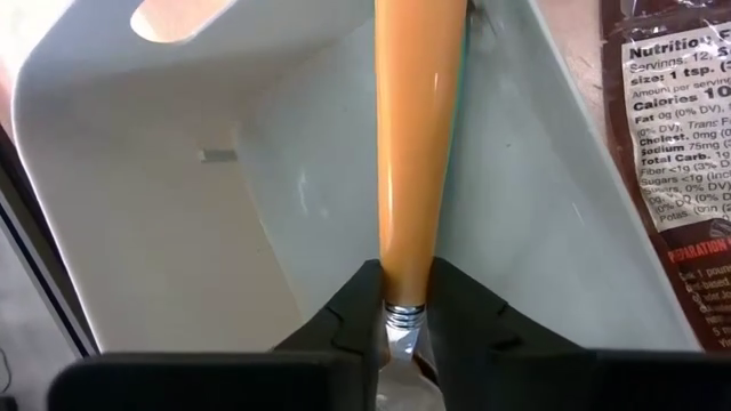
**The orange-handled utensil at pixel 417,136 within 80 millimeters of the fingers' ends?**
yes

